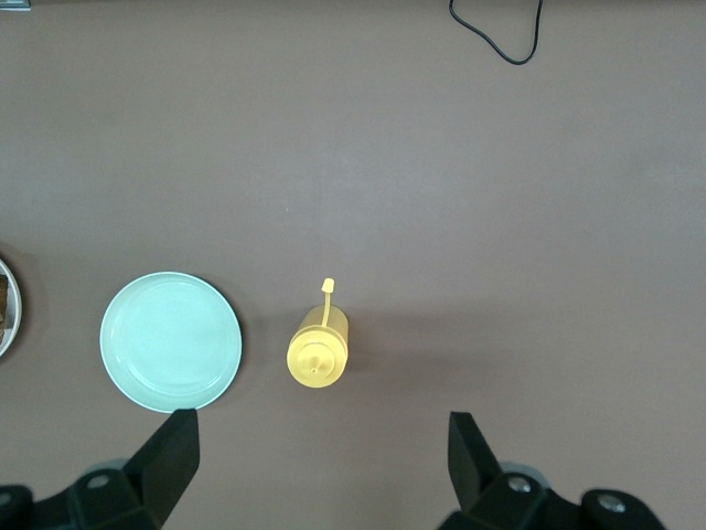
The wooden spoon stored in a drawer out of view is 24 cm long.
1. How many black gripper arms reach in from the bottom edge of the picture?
Two black gripper arms reach in from the bottom edge.
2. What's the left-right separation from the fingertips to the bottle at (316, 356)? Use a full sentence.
The arm's lateral step to align the jaws with the bottle at (316, 356) is 3 cm left.
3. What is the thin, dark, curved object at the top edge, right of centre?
A black cable or cord
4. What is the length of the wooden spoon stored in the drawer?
The wooden spoon is 24 cm long.
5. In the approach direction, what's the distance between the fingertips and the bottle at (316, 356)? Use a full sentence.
The along-axis distance from the fingertips to the bottle at (316, 356) works out to 27 cm.
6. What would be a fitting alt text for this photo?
A pale turquoise plate and a yellow squeeze bottle sit on a plain grey surface in front of two black gripper arms.
